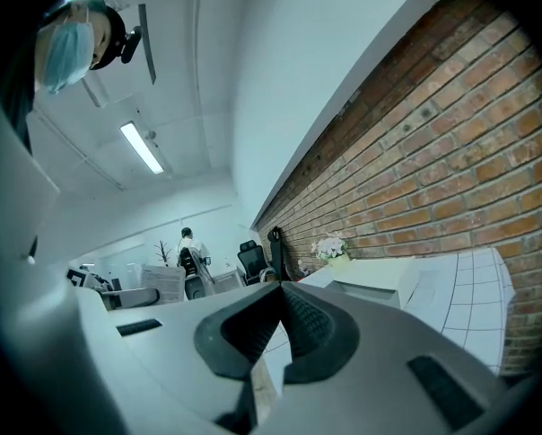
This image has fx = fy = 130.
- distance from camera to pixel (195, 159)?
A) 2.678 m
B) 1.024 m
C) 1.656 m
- A
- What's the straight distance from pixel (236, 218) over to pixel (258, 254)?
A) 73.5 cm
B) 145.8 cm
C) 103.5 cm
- C
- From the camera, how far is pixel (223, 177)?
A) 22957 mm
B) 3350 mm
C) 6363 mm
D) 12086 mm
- B
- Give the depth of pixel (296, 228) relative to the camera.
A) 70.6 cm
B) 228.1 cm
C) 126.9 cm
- C
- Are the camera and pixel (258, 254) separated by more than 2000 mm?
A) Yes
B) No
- A
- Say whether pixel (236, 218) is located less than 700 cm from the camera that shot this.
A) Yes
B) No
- A
